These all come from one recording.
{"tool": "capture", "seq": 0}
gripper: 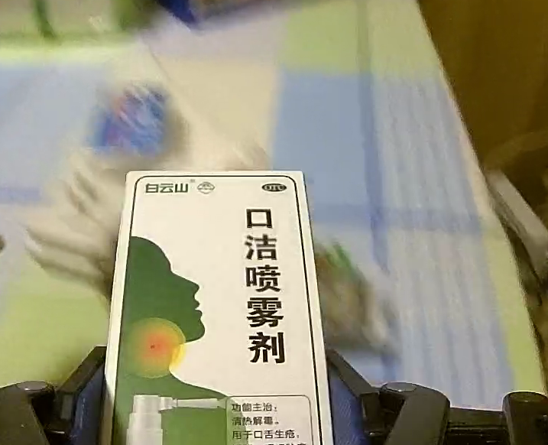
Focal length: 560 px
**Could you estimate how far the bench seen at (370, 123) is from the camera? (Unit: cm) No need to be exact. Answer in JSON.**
{"result_cm": 44}

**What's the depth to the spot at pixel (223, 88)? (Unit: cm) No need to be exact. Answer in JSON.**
{"result_cm": 47}

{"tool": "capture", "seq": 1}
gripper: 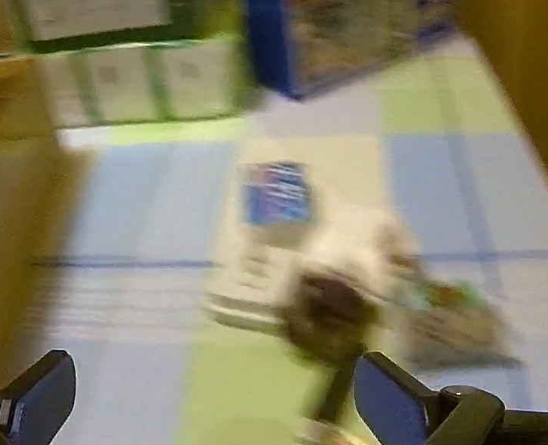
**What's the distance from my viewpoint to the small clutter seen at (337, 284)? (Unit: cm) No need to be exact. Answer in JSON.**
{"result_cm": 38}

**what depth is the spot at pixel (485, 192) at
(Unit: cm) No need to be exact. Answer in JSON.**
{"result_cm": 49}

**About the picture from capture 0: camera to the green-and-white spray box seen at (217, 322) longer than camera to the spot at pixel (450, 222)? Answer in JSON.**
{"result": false}

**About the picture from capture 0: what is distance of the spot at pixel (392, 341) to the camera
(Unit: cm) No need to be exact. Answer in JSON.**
{"result_cm": 31}

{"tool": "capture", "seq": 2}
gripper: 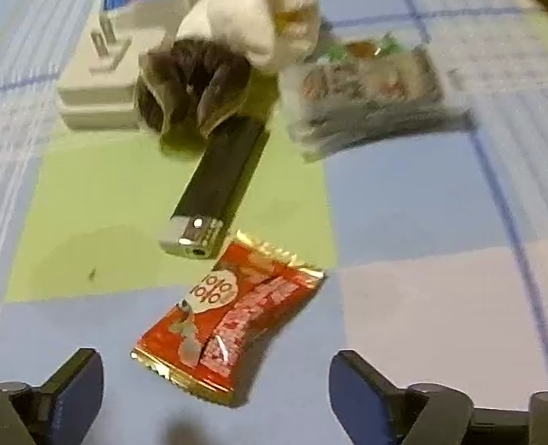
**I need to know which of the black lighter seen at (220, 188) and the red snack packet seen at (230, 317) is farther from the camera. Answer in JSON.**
{"result": "black lighter"}

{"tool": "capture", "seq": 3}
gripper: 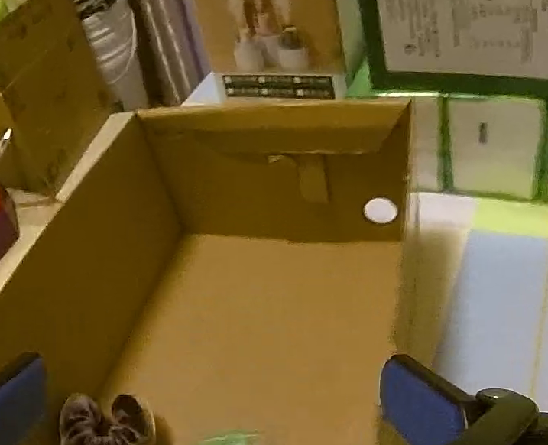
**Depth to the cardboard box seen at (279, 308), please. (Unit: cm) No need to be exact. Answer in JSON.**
{"result_cm": 42}

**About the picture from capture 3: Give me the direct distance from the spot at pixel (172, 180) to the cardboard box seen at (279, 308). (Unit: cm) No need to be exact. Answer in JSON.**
{"result_cm": 14}

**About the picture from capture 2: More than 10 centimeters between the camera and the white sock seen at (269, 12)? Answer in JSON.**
{"result": true}

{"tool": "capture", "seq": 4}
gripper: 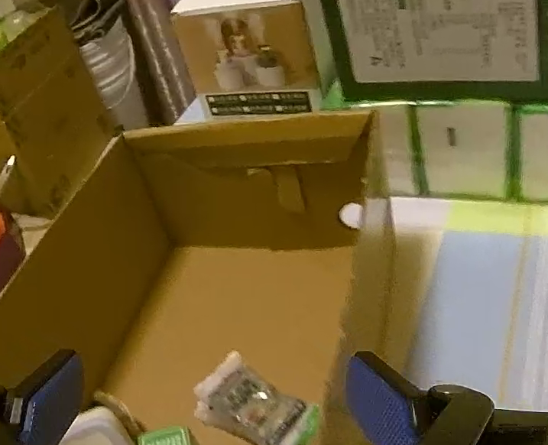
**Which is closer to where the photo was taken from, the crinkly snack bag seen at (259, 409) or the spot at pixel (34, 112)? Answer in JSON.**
{"result": "crinkly snack bag seen at (259, 409)"}

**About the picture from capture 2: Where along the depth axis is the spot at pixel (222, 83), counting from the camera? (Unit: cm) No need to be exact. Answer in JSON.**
{"result_cm": 27}

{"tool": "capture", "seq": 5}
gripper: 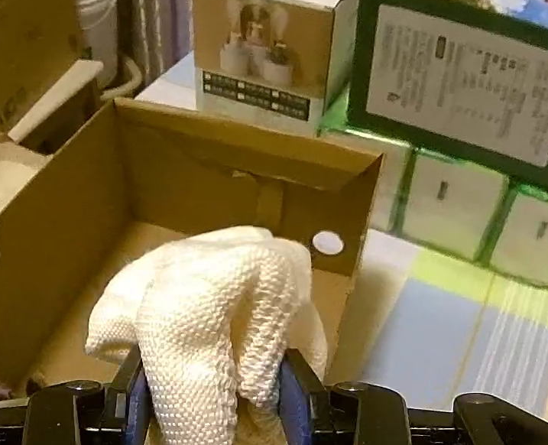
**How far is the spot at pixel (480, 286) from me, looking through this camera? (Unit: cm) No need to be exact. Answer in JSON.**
{"result_cm": 47}

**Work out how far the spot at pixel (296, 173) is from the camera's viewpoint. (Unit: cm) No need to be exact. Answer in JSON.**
{"result_cm": 40}

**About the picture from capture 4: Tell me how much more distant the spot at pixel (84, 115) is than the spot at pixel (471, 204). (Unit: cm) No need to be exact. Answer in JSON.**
{"result_cm": 90}

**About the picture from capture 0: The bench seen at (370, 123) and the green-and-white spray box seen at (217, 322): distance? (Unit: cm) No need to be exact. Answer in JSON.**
{"result_cm": 34}

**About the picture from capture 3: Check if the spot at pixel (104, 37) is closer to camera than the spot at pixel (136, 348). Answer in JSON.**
{"result": false}

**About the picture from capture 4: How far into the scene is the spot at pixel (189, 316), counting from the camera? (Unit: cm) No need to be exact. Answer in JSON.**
{"result_cm": 46}

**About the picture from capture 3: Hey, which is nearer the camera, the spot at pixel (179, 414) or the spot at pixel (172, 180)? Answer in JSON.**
{"result": "spot at pixel (179, 414)"}

